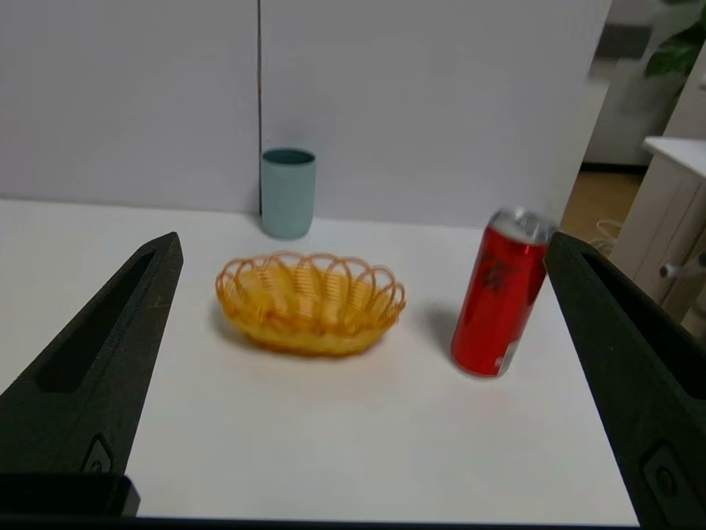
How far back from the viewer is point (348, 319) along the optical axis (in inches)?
18.70

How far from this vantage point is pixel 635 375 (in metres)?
0.085

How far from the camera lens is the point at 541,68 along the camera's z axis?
59.8 centimetres

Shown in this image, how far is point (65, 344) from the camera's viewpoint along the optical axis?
0.077m

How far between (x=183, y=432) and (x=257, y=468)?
6.9 centimetres

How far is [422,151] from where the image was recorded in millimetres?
650

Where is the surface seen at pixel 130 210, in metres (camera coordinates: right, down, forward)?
(-0.322, -0.079, 0.669)

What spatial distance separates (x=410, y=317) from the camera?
0.523 meters

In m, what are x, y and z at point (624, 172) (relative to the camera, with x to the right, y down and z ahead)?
(1.799, -0.614, 3.286)

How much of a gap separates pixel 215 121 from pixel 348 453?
45.7 centimetres

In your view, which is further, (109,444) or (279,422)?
(279,422)

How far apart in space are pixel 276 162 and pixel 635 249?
1121 mm

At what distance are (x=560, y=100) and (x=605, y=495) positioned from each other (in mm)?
464

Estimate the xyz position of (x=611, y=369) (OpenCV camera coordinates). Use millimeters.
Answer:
(48, 20, 92)

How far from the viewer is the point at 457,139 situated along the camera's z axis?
643 millimetres

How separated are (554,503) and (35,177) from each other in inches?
29.07

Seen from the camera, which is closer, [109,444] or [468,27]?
[109,444]

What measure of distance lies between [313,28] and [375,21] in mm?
73

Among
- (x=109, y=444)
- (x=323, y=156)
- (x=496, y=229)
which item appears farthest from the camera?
(x=323, y=156)

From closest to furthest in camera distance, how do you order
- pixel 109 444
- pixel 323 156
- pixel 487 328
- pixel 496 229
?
pixel 109 444 < pixel 496 229 < pixel 487 328 < pixel 323 156

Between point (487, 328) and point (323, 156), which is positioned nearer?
point (487, 328)

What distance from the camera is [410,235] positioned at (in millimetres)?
681

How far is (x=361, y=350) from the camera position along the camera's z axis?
0.447 metres
